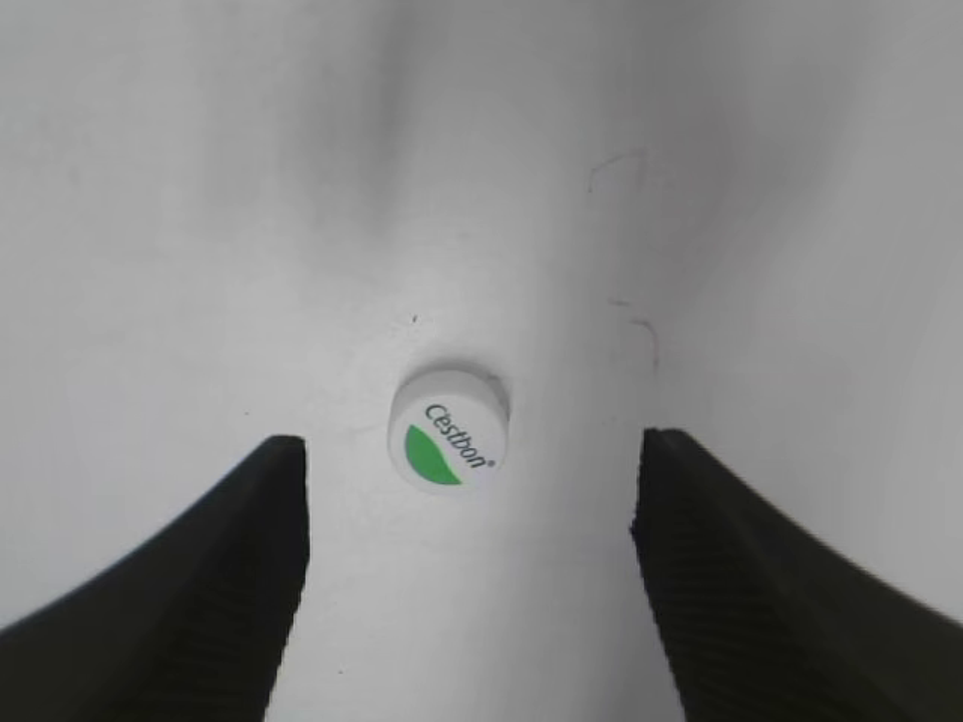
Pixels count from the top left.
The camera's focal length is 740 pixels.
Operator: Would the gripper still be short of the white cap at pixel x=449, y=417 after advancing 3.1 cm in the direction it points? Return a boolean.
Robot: True
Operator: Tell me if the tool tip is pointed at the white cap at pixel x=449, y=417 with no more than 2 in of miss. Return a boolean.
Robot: True
